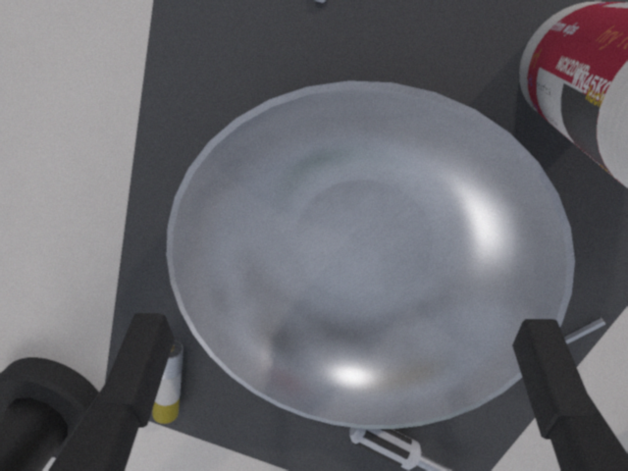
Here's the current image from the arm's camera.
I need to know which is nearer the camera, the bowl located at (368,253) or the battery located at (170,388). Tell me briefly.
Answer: The bowl, by the look of it.
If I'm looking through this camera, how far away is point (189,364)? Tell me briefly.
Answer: Approximately 33.3 cm.
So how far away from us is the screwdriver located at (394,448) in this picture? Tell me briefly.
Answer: The depth is 31.2 cm.
